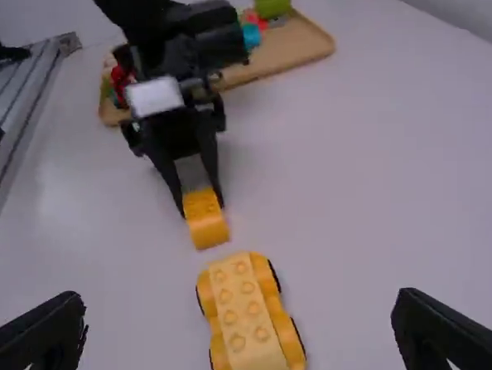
### The yellow block at (208, 226), left or right of the fingertips, and how much?
left: 1.1 inches

### Is the yellow block at (208, 226) beyond where the jaws end up after a 20 inches advance along their pointing direction? (Y/N)
N

